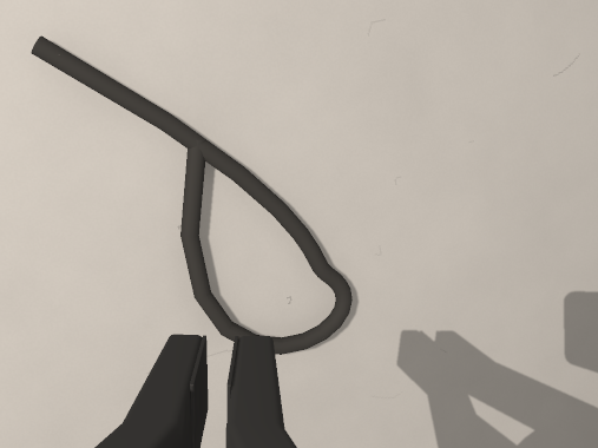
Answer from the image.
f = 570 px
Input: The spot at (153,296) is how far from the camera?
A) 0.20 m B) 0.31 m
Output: A
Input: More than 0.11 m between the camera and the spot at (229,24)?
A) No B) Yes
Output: B
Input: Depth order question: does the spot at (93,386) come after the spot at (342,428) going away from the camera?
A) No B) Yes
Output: A
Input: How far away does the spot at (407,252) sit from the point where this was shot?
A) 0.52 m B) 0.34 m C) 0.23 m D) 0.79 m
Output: C
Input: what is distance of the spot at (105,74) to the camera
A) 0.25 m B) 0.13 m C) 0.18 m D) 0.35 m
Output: C
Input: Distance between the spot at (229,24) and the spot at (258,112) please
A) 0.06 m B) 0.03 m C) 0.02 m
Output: B
